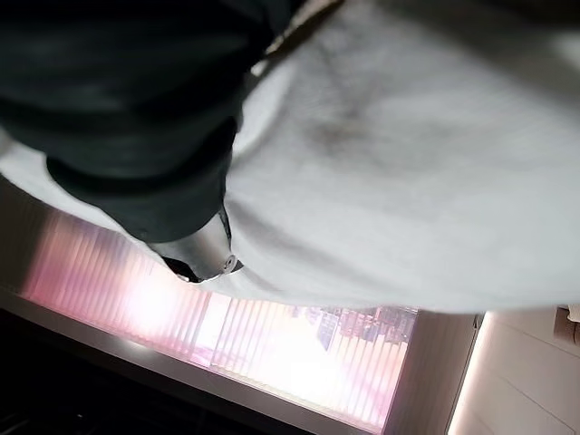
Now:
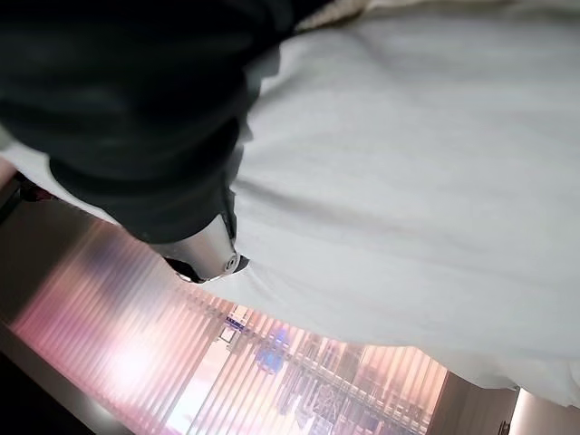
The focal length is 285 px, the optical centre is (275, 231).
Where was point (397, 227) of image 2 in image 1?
[380, 202]
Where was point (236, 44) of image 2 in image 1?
on the gripper
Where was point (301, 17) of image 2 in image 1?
moved
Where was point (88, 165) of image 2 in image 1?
on the gripper
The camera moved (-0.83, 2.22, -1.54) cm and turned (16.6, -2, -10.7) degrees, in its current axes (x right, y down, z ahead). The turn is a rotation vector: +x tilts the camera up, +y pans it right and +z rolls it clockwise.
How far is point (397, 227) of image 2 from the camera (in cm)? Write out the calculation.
In image 1: (380, 202)
Lens distortion: small
With the camera's turn undone = (380, 202) rotated by (-16.6, 2, 10.7) degrees = (390, 307)
Shift in y = 307 - 227 = 80 px
Pixels from centre = 307 - 231 = 76 px
Depth = (focal length * move down - pixels from centre * move ahead) / shift = (285 * 2.22 - 76 * (-1.54)) / 80 = (632.7 - (-117.04)) / 80 = 749.74 / 80 = 9.4 cm
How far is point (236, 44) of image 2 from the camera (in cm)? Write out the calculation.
In image 1: it moves with the camera, so can't triangulate
Depth ~ 7.1 cm
